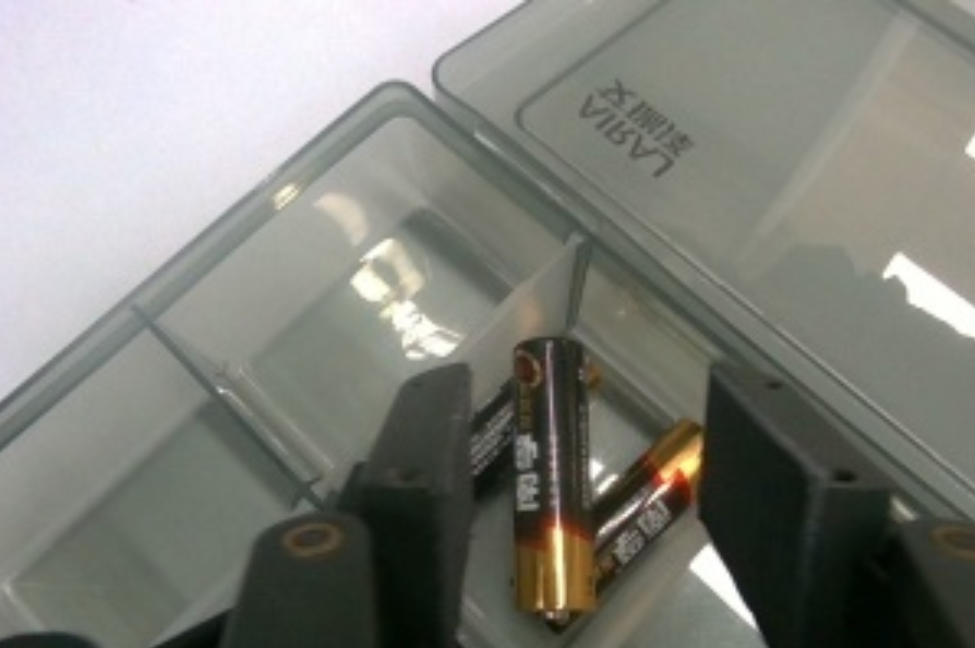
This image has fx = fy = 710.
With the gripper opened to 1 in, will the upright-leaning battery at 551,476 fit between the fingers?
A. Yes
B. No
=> A.
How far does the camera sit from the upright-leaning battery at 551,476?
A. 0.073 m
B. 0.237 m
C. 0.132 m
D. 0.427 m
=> C.
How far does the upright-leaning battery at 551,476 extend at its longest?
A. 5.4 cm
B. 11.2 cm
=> A.
